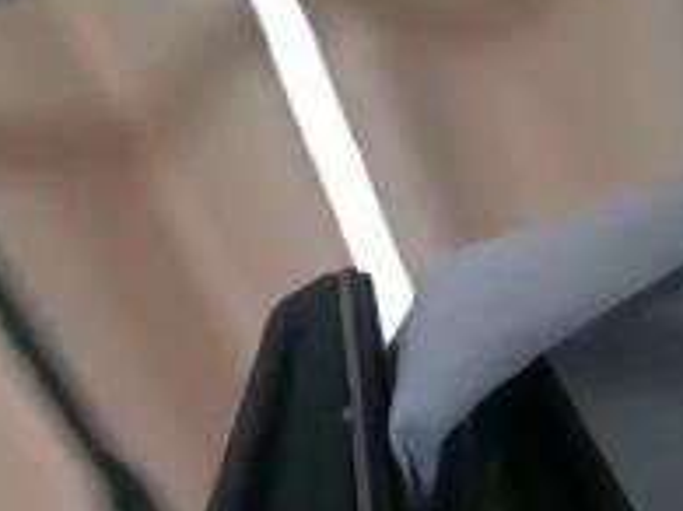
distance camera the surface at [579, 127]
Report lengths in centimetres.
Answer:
about 72.1 centimetres
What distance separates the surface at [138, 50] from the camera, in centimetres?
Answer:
about 68.7 centimetres
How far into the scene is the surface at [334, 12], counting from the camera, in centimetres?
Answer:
about 63.6 centimetres
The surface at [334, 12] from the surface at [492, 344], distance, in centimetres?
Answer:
about 54.5 centimetres
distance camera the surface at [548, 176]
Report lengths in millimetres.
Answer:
about 749 millimetres
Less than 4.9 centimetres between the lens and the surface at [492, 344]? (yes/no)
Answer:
no
